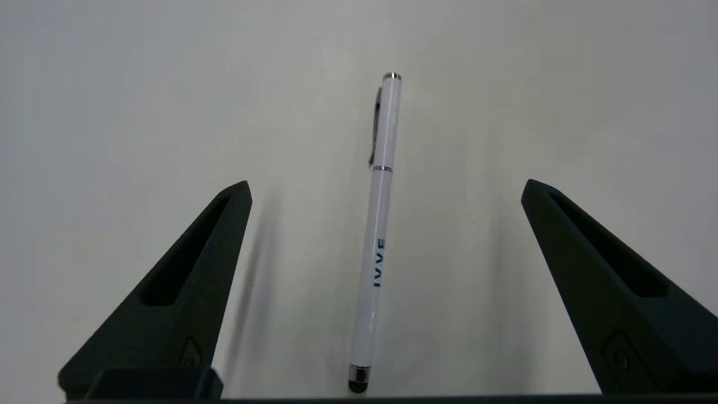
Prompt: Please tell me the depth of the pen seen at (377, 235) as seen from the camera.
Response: about 6.5 inches

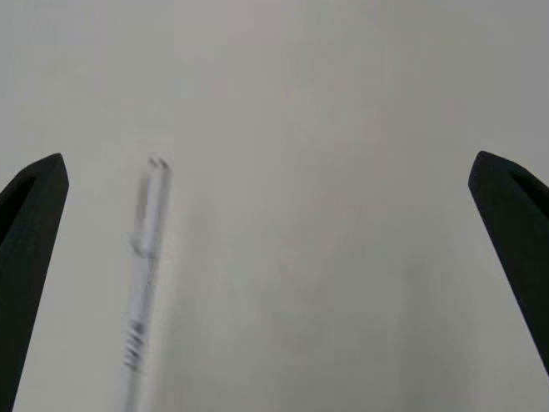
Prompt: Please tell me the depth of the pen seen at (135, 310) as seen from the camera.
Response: about 10.0 inches

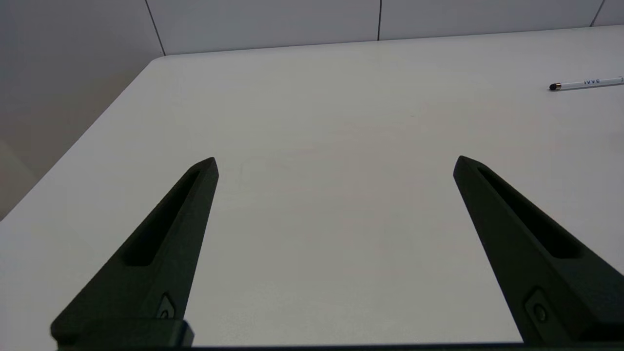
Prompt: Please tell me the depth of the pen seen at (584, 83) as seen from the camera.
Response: about 16.0 inches

